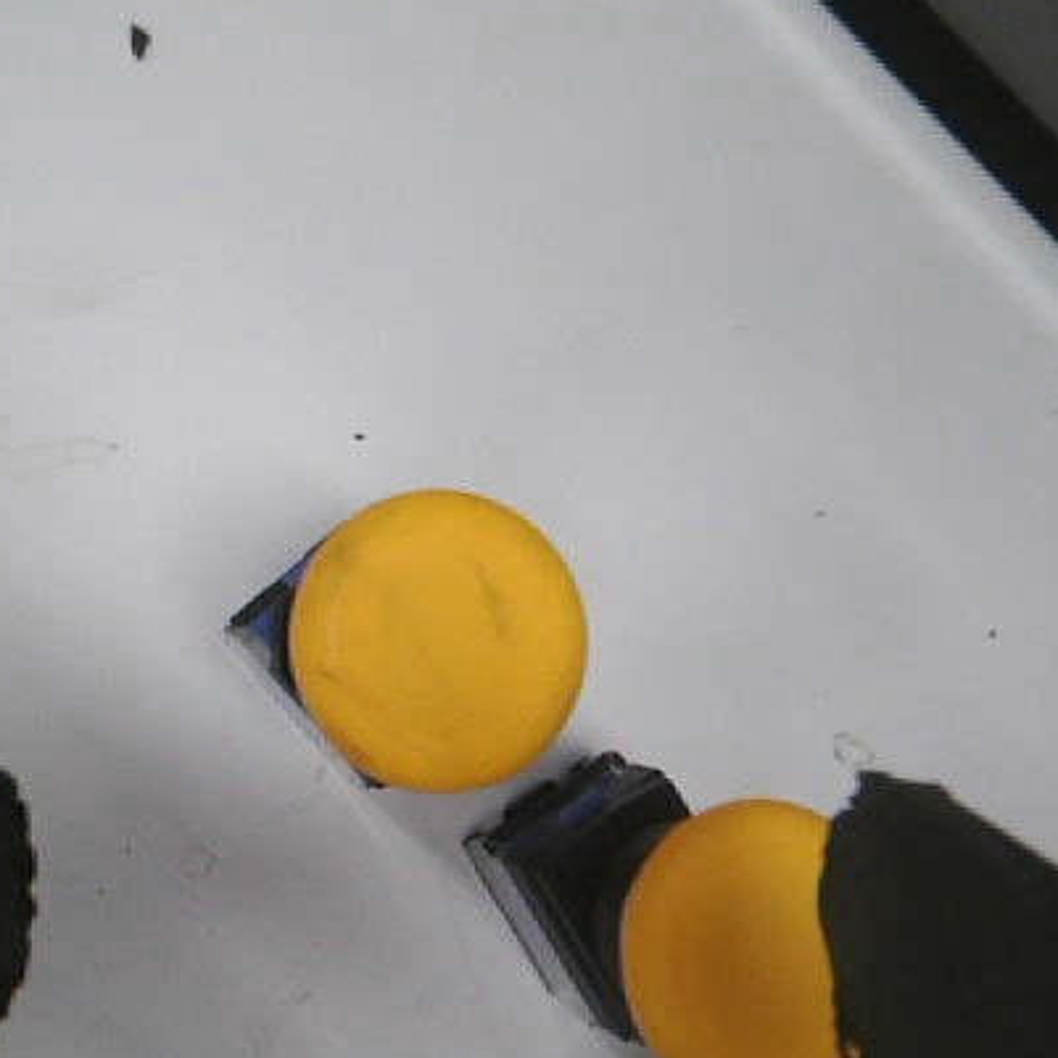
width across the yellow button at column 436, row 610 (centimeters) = 3.8
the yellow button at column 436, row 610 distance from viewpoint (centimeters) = 16.2
